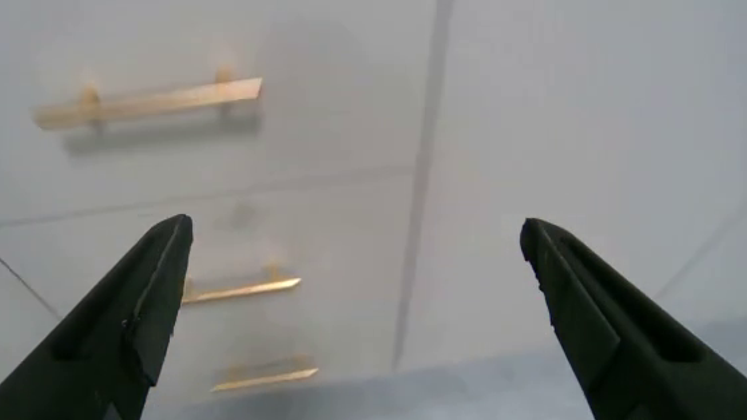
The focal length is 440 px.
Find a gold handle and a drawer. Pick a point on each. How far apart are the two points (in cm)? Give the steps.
Gold handle: pixel (91, 111), depth ≈ 32.5 cm
Drawer: pixel (4, 58), depth ≈ 29.7 cm
Gap across the image ≈ 5.2 cm
Depth gap = 32.5 - 29.7 = 2.8 cm
Distance = √(gap across the image² + depth gap²) = √(5.2² + 2.8²) = 5.9 cm
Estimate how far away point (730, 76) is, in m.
0.432
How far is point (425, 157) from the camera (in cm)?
43.2
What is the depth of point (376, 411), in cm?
82.1
